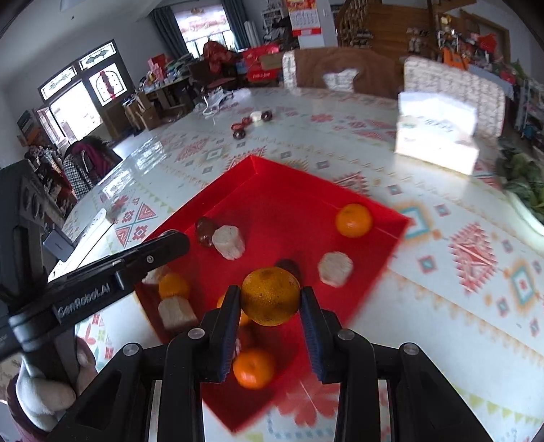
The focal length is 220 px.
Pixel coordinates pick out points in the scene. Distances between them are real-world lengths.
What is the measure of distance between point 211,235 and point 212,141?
1.049 feet

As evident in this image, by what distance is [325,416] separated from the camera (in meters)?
0.118

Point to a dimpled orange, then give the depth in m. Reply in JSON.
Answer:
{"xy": [270, 295], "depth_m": 0.106}

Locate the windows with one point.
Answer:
(107, 84)

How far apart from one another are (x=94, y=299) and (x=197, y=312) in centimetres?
13.9

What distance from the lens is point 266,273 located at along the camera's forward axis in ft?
0.371

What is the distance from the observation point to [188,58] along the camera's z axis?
9.834 ft

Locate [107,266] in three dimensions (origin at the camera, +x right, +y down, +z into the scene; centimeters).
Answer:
(-8.5, 2.2, 9.0)

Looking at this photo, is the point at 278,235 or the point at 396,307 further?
the point at 278,235

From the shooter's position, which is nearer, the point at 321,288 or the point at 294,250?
the point at 321,288

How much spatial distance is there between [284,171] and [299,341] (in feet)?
0.671

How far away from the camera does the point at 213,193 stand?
297 millimetres

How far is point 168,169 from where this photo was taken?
0.441 m

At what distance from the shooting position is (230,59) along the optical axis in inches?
110.03

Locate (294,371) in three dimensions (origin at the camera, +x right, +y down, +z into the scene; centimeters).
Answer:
(1.9, 12.1, 14.9)

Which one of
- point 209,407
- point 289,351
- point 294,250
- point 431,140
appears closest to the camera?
point 209,407

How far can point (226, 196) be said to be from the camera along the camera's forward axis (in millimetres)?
314

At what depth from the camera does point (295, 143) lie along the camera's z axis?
15.16 inches

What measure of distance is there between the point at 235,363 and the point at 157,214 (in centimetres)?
28.0

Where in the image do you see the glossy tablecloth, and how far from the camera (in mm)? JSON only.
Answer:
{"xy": [144, 154], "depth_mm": 569}
